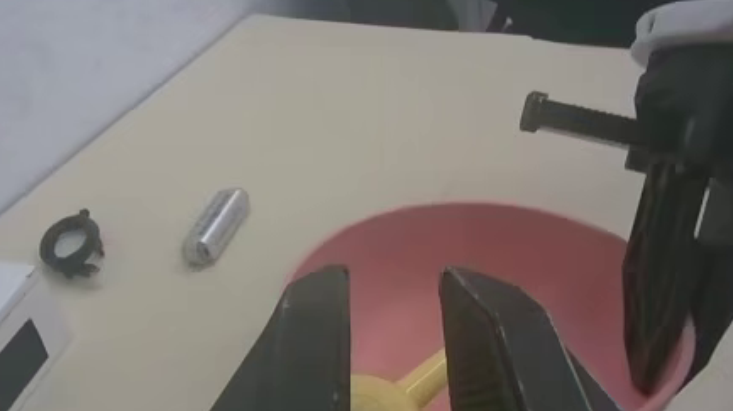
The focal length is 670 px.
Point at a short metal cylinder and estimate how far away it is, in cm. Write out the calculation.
Pixel: (215, 224)
Opposite edges: (192, 266), (242, 189)
Size in the image = √((242 − 192)² + (266 − 189)²) = 92 px
True size ≈ 6.9 cm
Depth = focal length × true size / size in the image = 670 × 6.9 / 92 = 50.2 cm
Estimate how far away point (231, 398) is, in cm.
6.9
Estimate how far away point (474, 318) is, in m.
0.08
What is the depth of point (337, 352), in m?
0.07
